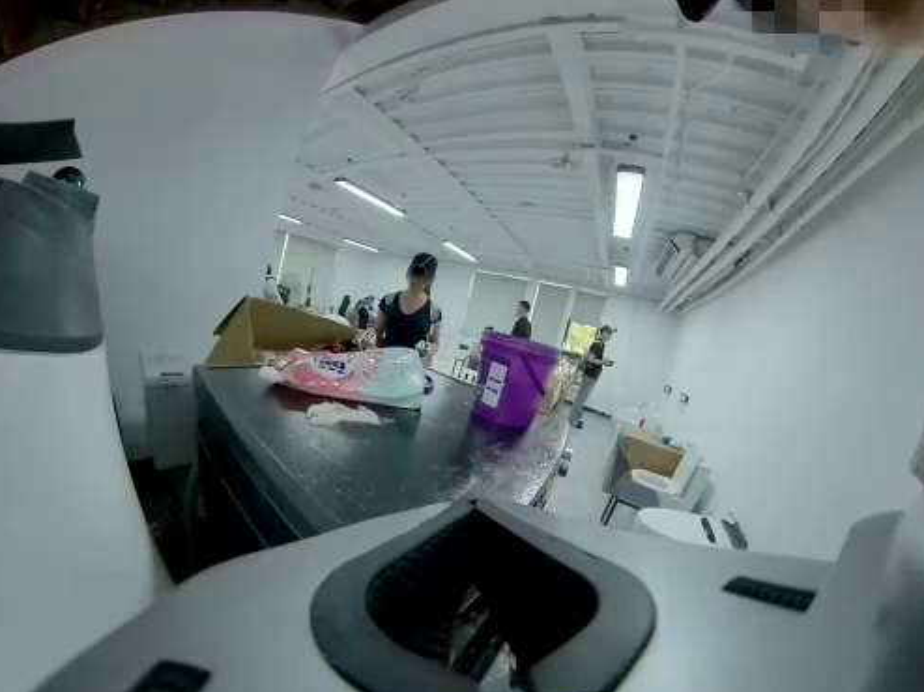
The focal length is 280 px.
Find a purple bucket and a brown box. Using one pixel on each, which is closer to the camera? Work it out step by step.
Purple bucket: at (509, 382), depth: about 51.0 cm
Brown box: at (266, 330), depth: about 85.9 cm
Depths: 51.0 < 85.9
Answer: purple bucket
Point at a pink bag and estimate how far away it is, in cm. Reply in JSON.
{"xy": [339, 371], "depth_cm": 43.9}
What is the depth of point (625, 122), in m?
1.420
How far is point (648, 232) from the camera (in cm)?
263.4
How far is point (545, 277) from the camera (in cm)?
418.2
